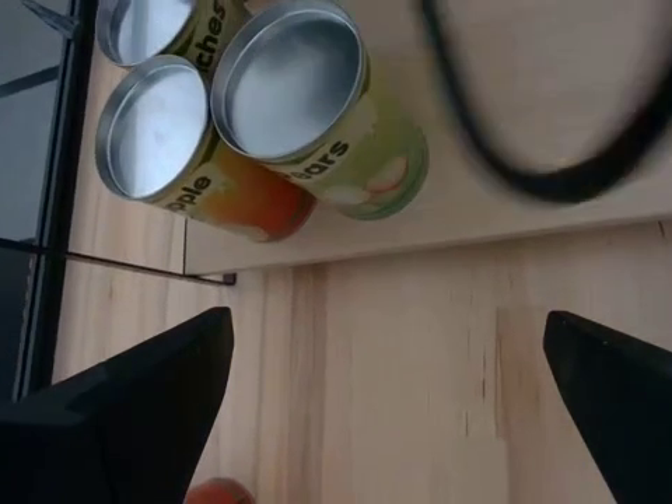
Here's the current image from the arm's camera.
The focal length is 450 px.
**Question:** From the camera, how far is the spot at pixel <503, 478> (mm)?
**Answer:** 242

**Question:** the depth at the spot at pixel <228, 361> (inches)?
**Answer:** 4.1

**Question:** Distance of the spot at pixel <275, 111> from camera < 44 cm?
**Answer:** Yes

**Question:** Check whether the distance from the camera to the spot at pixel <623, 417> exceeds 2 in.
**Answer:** Yes

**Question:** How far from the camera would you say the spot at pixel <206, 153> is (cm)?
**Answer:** 19.7

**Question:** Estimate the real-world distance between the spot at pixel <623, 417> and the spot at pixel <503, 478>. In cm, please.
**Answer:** 19.3

